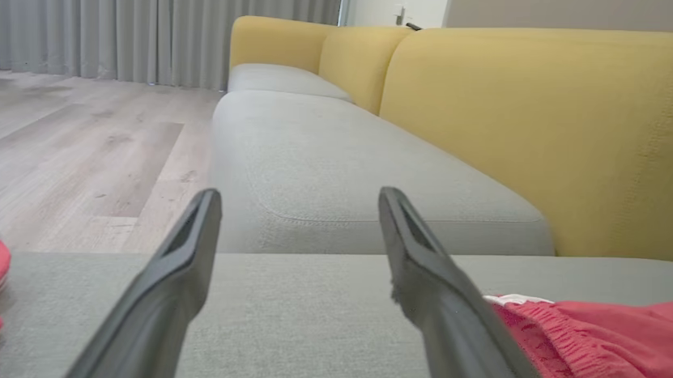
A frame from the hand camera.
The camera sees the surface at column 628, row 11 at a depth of 101.8 cm.
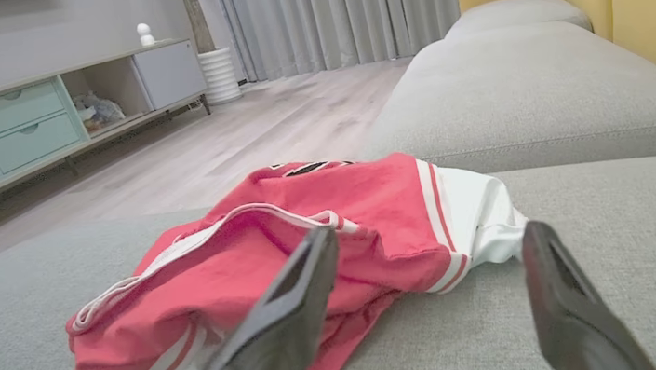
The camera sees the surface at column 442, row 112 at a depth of 73.7 cm.
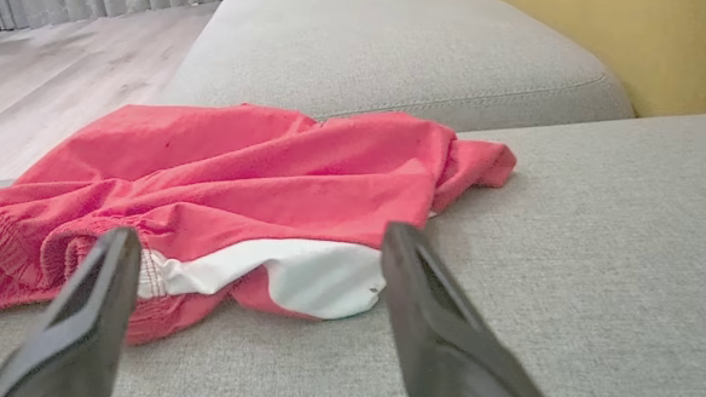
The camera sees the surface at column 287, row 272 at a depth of 25.2 cm.
